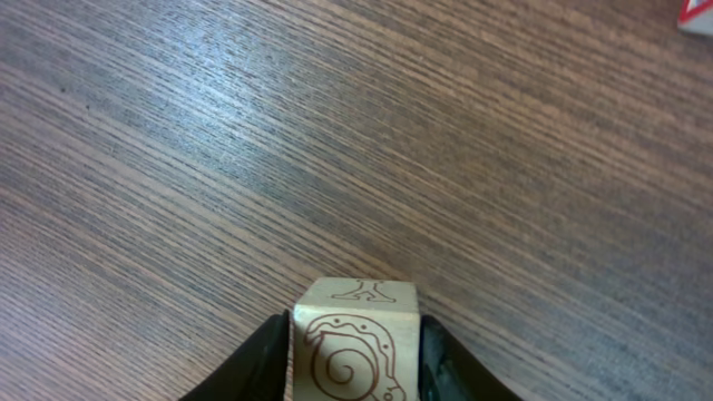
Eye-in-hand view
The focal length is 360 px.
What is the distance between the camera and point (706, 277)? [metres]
0.103 m

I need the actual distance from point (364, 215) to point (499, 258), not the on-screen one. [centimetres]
4.4 cm

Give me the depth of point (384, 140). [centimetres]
11.4 cm

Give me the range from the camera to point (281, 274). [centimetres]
12.0 cm

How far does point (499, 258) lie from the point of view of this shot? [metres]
0.110 m

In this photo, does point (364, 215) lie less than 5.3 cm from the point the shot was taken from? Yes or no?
No

